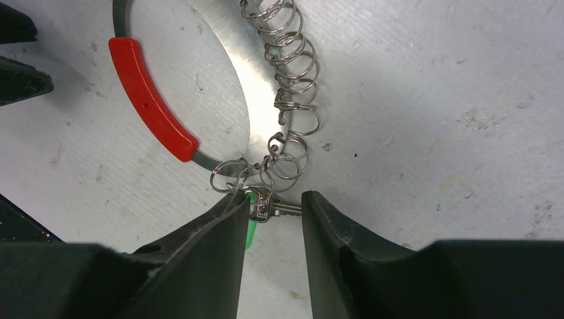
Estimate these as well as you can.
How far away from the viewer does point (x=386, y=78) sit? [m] Point (x=386, y=78) sits about 0.148 m away.
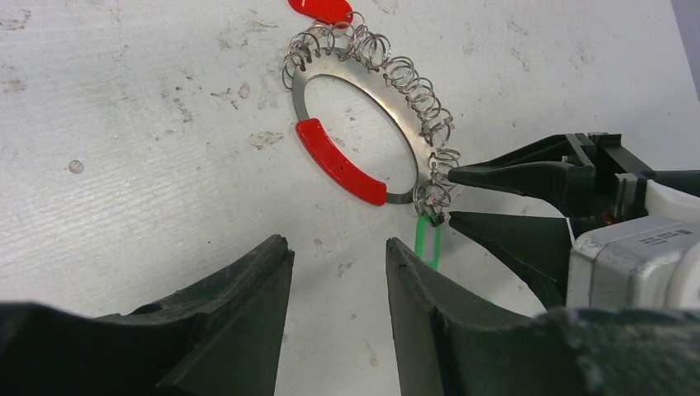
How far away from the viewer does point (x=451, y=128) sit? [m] Point (x=451, y=128) sits about 0.298 m away.
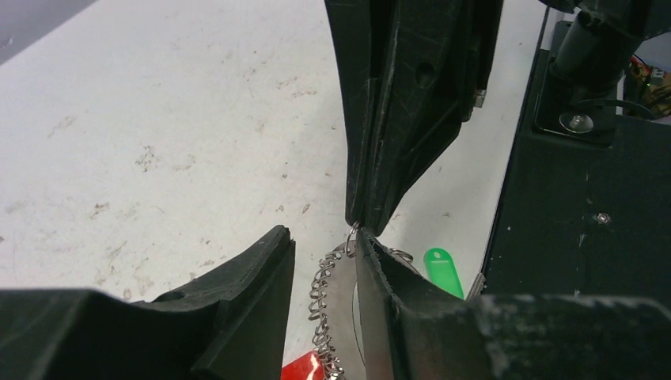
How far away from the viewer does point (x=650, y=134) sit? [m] Point (x=650, y=134) sits about 0.325 m away.
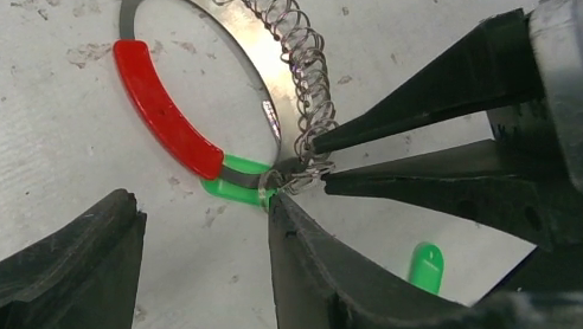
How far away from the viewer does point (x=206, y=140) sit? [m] Point (x=206, y=140) sits about 0.257 m away.
